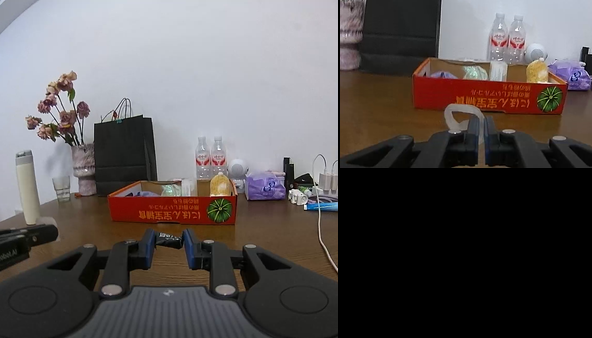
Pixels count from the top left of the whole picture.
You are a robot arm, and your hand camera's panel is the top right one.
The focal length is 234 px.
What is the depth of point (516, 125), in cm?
42.6
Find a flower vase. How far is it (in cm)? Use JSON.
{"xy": [345, 35], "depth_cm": 67.0}
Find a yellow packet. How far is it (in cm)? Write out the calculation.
Pixel: (537, 71)
Opposite edges: (526, 70), (548, 70)
Size in pixels = 548 - 526 = 22 px
Physical size ≈ 5.5 cm
Depth = focal length · physical size / size in pixels = 234 · 5.5 / 22 = 58.5 cm
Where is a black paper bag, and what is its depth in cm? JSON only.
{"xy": [403, 27], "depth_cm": 69.6}
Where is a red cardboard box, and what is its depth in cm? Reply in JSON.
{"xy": [489, 101], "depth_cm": 46.5}
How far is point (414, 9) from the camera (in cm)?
69.2
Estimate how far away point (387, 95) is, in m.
0.515
